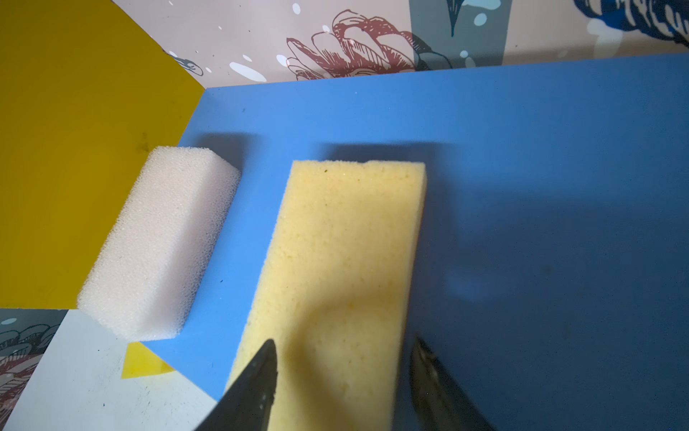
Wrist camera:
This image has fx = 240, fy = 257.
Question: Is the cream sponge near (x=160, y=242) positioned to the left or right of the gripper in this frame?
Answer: Left.

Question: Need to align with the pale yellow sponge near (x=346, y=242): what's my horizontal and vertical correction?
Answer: 0.003 metres to the right, 0.029 metres up.

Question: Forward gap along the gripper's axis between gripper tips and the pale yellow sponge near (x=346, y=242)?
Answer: ~0.027 metres.

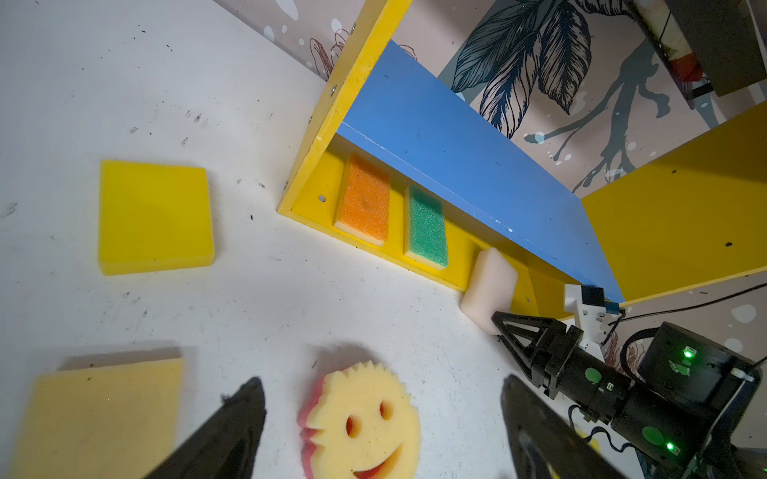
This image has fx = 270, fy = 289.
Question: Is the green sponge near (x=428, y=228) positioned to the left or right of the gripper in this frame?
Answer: Right.

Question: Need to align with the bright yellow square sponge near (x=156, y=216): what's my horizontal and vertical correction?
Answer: 0.180 metres to the left, 0.002 metres up.

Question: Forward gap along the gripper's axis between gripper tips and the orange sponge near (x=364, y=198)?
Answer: ~0.274 metres.

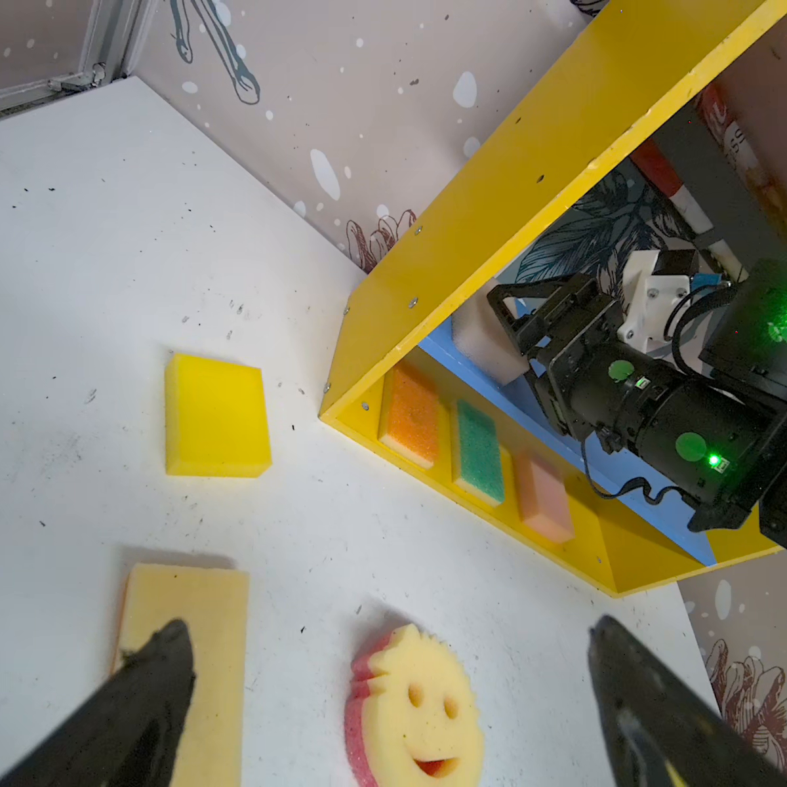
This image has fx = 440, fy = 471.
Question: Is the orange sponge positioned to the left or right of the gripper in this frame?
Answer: Right.

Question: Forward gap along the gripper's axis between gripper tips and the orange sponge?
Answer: ~0.357 metres.

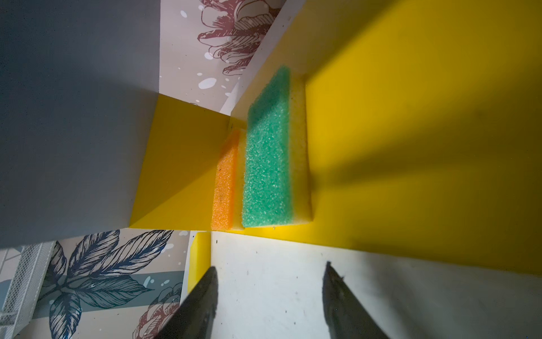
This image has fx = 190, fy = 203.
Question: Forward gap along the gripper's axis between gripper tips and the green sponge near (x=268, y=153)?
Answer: ~0.073 metres.

